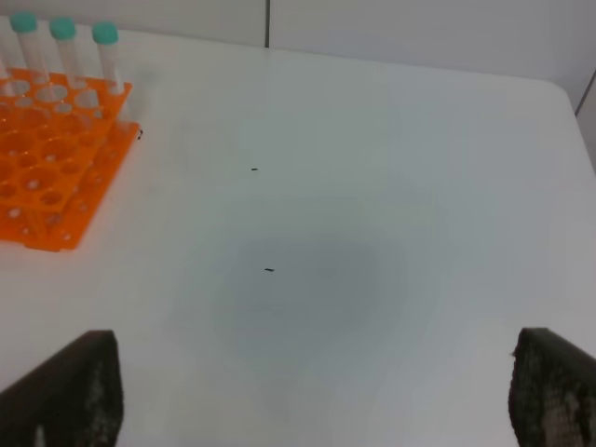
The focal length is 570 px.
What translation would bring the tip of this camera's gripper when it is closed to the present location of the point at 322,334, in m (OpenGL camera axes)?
(0.015, -0.056, -0.320)

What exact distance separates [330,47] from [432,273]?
0.352 meters

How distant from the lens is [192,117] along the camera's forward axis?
0.610 metres

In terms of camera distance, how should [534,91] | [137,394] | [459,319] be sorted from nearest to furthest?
1. [137,394]
2. [459,319]
3. [534,91]

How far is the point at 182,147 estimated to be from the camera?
576 mm

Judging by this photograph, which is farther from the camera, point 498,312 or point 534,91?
point 534,91

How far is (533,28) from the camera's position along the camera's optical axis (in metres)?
0.667

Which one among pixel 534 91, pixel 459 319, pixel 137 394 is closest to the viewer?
pixel 137 394

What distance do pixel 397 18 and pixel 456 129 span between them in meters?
0.157

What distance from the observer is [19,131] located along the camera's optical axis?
0.486m

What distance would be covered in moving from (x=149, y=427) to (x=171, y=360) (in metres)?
0.050

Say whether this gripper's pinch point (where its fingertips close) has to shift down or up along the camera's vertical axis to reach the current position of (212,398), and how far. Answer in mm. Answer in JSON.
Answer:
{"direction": "down", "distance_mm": 92}

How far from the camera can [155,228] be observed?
501 millimetres

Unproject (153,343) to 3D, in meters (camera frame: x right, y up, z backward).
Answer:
(-0.109, -0.088, -0.425)

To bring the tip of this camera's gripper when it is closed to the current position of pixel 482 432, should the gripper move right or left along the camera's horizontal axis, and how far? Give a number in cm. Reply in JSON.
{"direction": "right", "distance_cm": 12.5}

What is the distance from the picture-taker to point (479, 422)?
0.403 metres

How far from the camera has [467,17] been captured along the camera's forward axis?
2.182ft

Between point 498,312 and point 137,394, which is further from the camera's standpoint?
point 498,312

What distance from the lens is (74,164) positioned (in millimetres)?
480

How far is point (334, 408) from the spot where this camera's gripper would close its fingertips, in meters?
0.299

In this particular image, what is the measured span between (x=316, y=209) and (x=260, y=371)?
0.173m

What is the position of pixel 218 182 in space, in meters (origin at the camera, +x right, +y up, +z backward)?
(-0.079, 0.041, -0.547)

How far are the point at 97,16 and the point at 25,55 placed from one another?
9.81 inches

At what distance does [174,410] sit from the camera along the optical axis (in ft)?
1.283

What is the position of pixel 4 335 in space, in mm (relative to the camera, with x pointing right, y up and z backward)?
(-216, -82, -420)

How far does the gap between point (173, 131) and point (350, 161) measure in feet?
0.612

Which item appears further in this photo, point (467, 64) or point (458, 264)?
point (467, 64)
